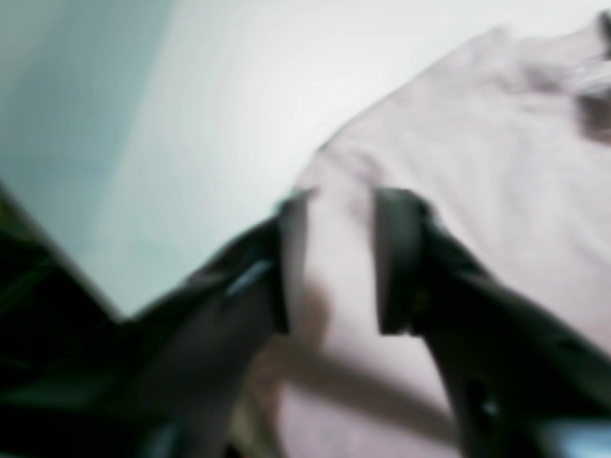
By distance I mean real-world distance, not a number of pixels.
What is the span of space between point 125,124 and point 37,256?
752mm

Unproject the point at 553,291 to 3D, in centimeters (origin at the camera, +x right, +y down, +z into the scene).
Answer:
(15.0, 3.8, 19.2)

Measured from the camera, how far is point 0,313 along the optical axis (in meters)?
0.765

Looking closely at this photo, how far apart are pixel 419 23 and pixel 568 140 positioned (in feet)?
0.476

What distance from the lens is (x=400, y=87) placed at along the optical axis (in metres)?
0.236

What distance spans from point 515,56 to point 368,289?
0.762ft

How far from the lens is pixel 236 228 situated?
187 millimetres

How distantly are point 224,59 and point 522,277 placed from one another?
0.230m

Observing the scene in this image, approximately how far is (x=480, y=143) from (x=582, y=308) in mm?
122

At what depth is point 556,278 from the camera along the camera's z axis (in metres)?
0.194

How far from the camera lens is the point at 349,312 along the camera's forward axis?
18.1 centimetres

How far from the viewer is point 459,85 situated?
24.3 centimetres

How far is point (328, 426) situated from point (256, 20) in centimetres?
25.6

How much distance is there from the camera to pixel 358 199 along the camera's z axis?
0.201 metres

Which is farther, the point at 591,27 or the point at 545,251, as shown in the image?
the point at 591,27

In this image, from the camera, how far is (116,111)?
206mm

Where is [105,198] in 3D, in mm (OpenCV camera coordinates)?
(-100, -16, 187)

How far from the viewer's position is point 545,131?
0.772 ft

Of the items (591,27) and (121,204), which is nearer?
(121,204)

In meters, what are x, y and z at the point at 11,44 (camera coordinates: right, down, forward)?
(-0.166, -0.106, 0.215)
